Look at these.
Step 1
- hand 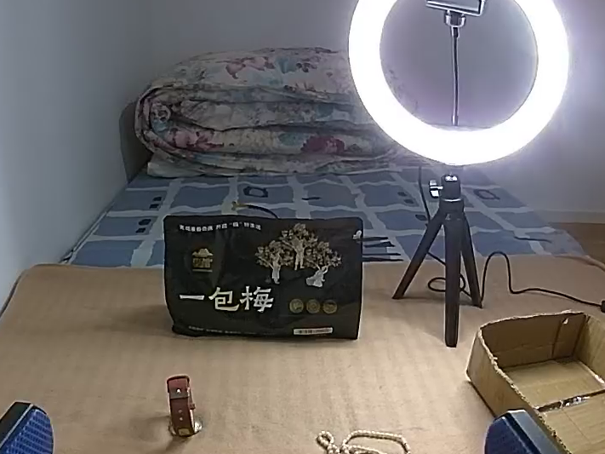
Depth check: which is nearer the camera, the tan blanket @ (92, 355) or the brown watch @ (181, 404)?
brown watch
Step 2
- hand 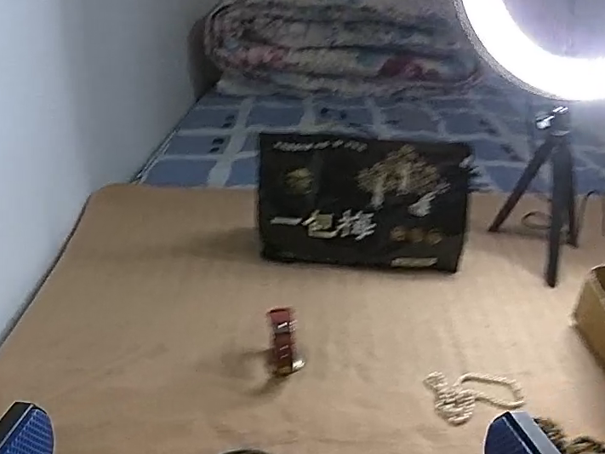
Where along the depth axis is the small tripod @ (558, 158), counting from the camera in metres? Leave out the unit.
0.532
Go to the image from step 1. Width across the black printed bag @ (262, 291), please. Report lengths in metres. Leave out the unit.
0.145
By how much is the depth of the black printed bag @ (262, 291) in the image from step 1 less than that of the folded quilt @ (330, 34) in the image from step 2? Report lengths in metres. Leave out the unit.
0.578
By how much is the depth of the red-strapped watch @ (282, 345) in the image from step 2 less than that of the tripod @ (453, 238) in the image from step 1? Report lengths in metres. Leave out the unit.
0.197
